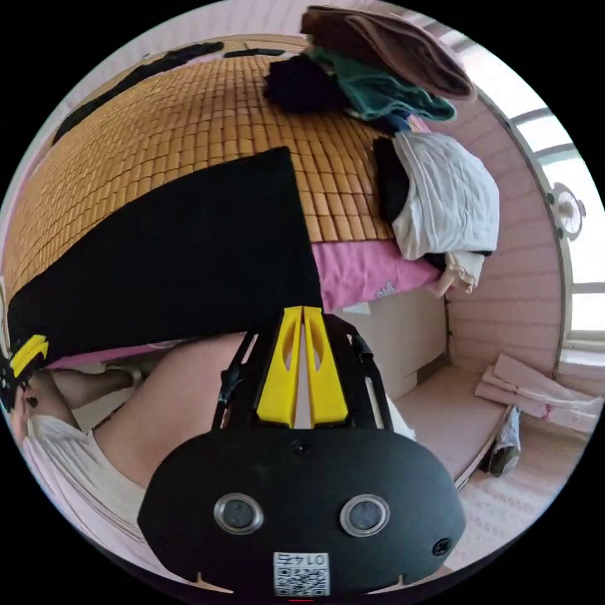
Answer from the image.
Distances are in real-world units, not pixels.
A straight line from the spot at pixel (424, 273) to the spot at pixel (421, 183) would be 17.6 centimeters long.
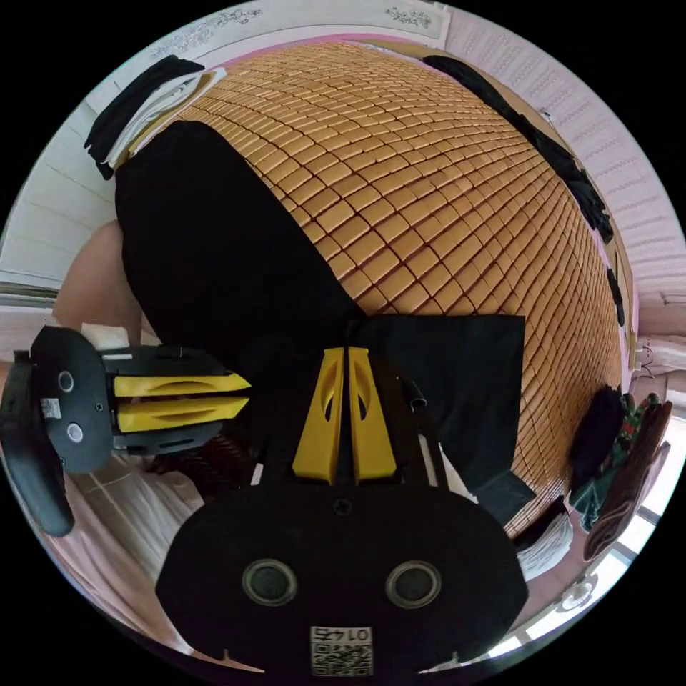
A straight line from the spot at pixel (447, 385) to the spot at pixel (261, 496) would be 21.6 centimeters long.
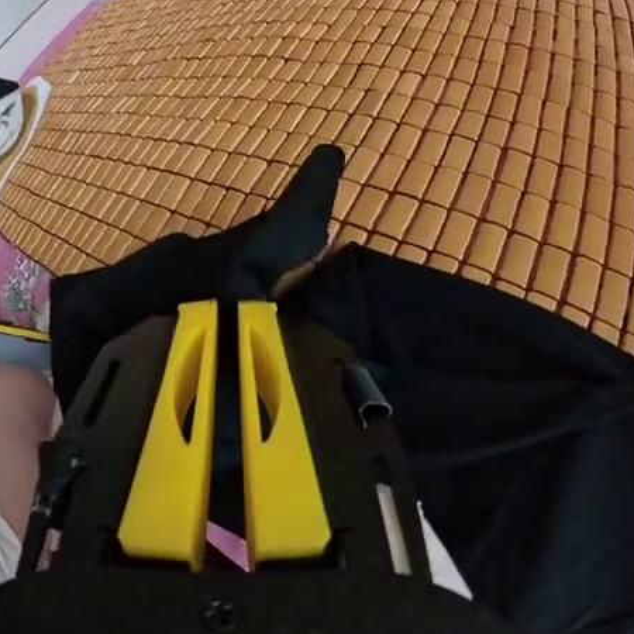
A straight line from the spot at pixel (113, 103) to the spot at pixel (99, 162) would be 14.3 centimeters long.
